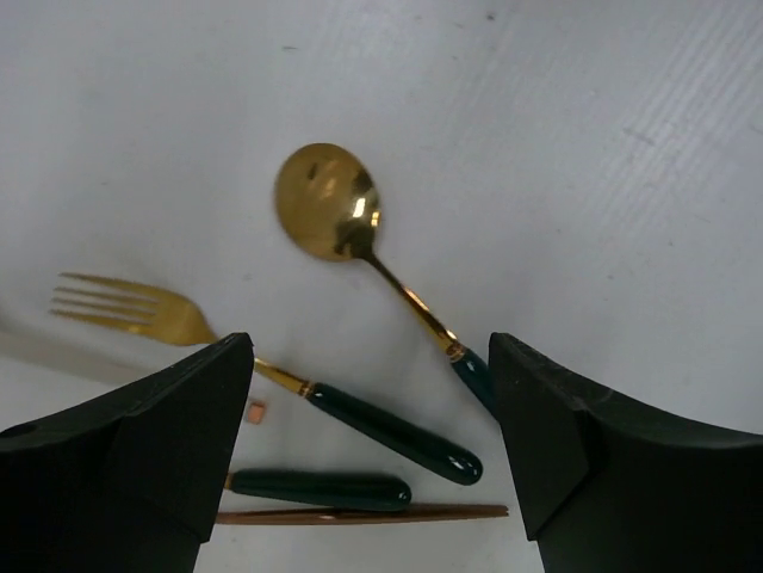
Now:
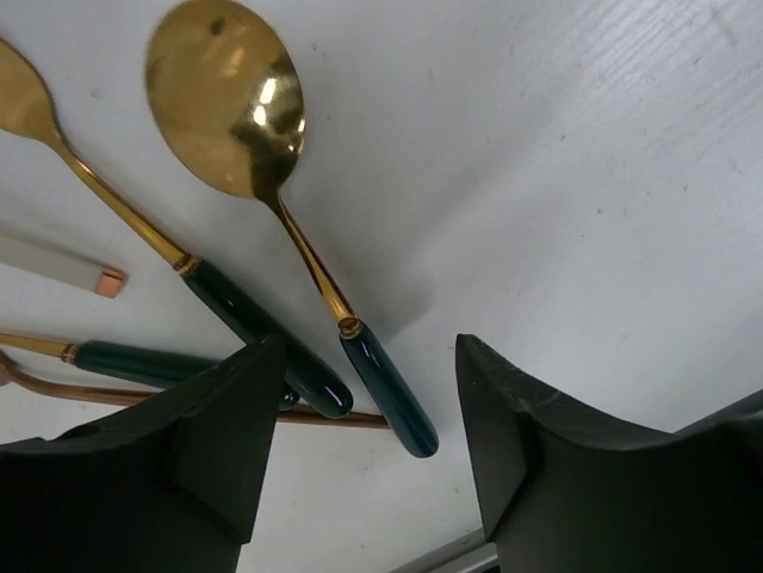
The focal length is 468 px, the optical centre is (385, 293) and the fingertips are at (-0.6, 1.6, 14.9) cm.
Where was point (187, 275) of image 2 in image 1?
[310, 396]
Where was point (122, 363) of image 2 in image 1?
[267, 483]
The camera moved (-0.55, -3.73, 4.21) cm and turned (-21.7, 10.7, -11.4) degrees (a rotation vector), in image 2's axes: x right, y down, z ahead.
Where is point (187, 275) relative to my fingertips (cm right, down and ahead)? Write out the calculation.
Match in image 1: (310, 396)
Lens distortion: small
Without the rotation = (310, 396) rotated by (21.7, -10.7, 11.4) degrees = (215, 191)
Shift in y = 191 − 275 = -84 px
Pixels from centre = 191 − 293 = -102 px
Depth = (focal length × move down − pixels from centre × move ahead) ÷ shift = (468 × (-3.73) − (-102) × 4.21) ÷ (-84) = (-1745.64 − (-429.42)) ÷ (-84) = -1316.22 ÷ (-84) = 15.7 cm
Right of the camera = (x − centre x) × depth ÷ focal length = (187 − 385) × 15.7 ÷ 468 = -6.6 cm
Down from the camera = (y − centre y) × depth ÷ focal length = (275 − 293) × 15.7 ÷ 468 = -0.6 cm
Offset = (right, down, depth) − fingertips = (-6.6, -0.6, 15.7) − (-0.6, 1.6, 14.9) = (-6.0, -2.2, 0.8) cm
Between the fingers? no
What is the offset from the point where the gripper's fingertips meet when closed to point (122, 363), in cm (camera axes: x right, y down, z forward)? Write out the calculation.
Match in image 1: (267, 483)
Lens distortion: small
Without the rotation = (267, 483) rotated by (21.7, -10.7, 11.4) degrees = (161, 268)
Shift in y = 268 − 363 = -95 px
Pixels from centre = 268 − 293 = -25 px
Depth = (focal length × move down − pixels from centre × move ahead) ÷ shift = (468 × (-3.73) − (-25) × 4.21) ÷ (-95) = (-1745.64 − (-105.25)) ÷ (-95) = -1640.39 ÷ (-95) = 17.3 cm
Right of the camera = (x − centre x) × depth ÷ focal length = (122 − 385) × 17.3 ÷ 468 = -9.7 cm
Down from the camera = (y − centre y) × depth ÷ focal length = (363 − 293) × 17.3 ÷ 468 = 2.6 cm
Offset = (right, down, depth) − fingertips = (-9.7, 2.6, 17.3) − (-0.6, 1.6, 14.9) = (-9.1, 1.0, 2.4) cm
Between the fingers? no
